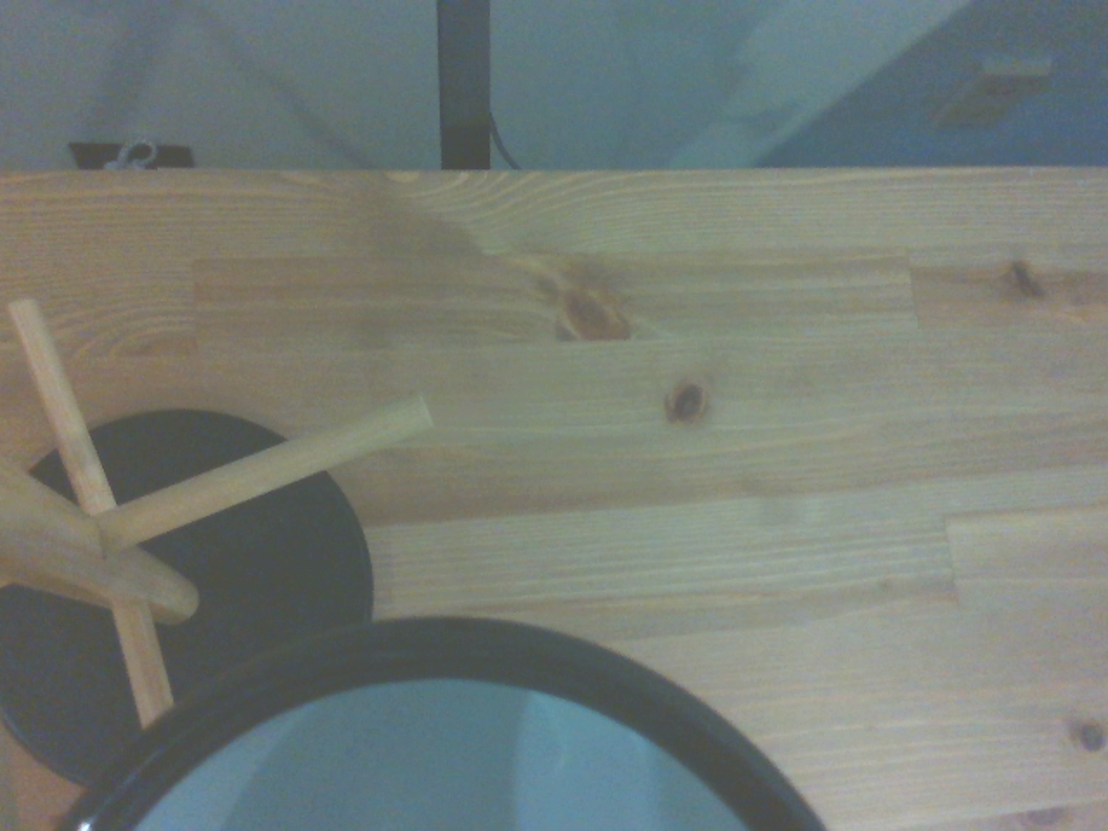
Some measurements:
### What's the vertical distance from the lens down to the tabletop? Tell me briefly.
The lens's height over the tabletop is 18.3 inches.

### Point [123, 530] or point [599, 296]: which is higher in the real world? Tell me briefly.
The one that's higher is point [123, 530].

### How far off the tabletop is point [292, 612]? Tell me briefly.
Relative to the tabletop, the height of point [292, 612] is 0.6 inches.

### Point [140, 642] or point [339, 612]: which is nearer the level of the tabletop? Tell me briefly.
The one that's lower is point [339, 612].

